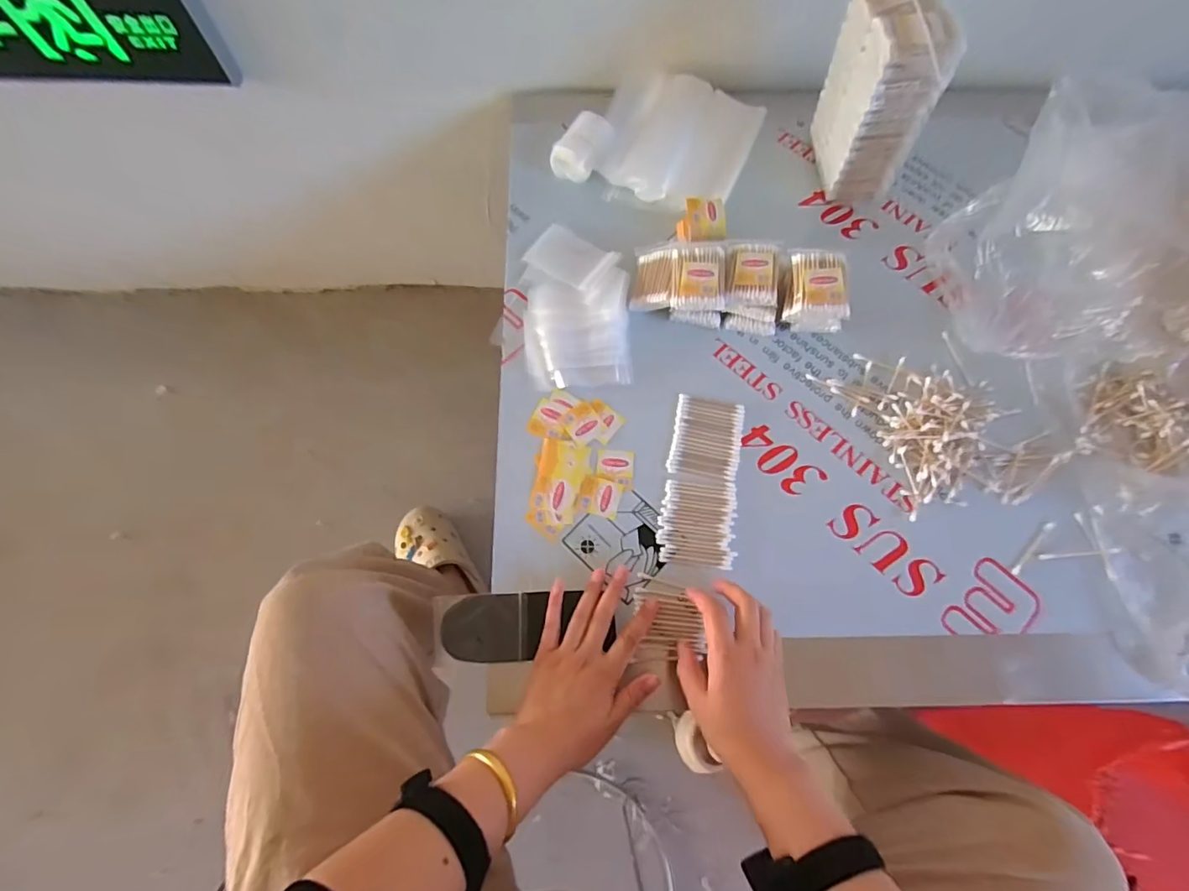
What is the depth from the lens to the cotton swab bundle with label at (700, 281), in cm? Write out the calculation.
Opposite edges: (697, 243), (697, 311)
True size parallel to the image plane ≈ 7.5 cm
Apparent size = 311 − 243 = 68 px
Focal length ≈ 540 px
Distance from the camera = focal length × true size ÷ apparent size = 540 × 7.5 ÷ 68 = 59.6 cm
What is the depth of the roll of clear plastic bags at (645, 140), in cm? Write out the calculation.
Opposite edges: (576, 116), (744, 164)
True size parallel to the image plane ≈ 22.7 cm
Apparent size = √((744 − 576)² + (164 − 116)²) = 175 px
Distance from the camera = focal length × true size ÷ apparent size = 540 × 22.7 ÷ 175 = 70.0 cm
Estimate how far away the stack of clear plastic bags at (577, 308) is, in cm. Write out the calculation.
Opposite edges: (556, 224), (560, 389)
True size parallel to the image plane ≈ 19.1 cm
Apparent size = √((560 − 556)² + (389 − 224)²) = 165 px
Distance from the camera = focal length × true size ÷ apparent size = 540 × 19.1 ÷ 165 = 62.5 cm
